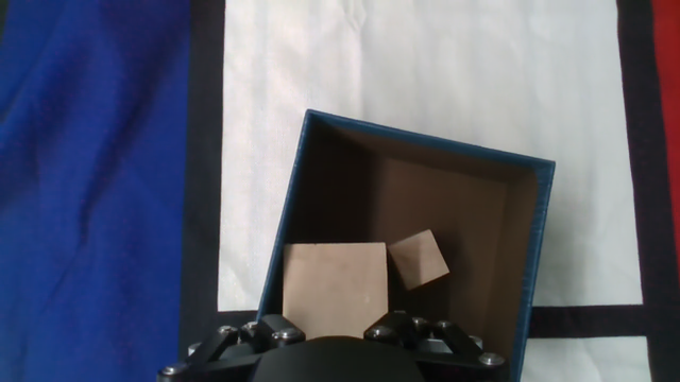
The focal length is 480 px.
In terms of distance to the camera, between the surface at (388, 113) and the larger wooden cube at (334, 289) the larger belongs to the surface at (388, 113).
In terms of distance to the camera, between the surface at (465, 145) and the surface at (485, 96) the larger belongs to the surface at (485, 96).
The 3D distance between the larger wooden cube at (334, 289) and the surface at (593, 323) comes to 190 mm.
